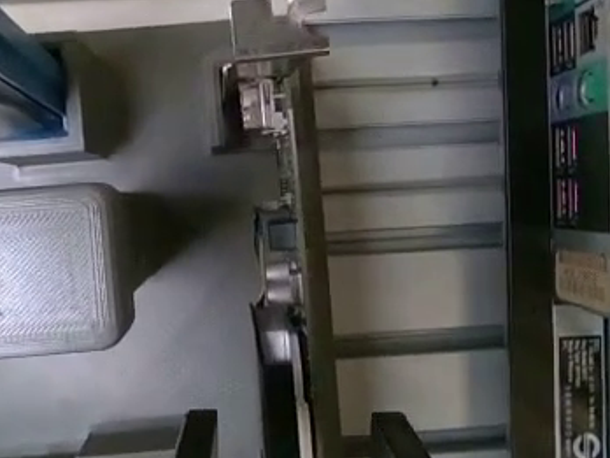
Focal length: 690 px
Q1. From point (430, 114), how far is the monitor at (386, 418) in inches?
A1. I can't answer that: there isn't a monitor in the photo.

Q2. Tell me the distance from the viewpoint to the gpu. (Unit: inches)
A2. 7.2 inches.

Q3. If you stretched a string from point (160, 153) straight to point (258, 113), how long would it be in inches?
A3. 3.2 inches.

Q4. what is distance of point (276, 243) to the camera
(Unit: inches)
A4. 7.3 inches.

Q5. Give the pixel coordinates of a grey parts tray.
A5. (177, 192)

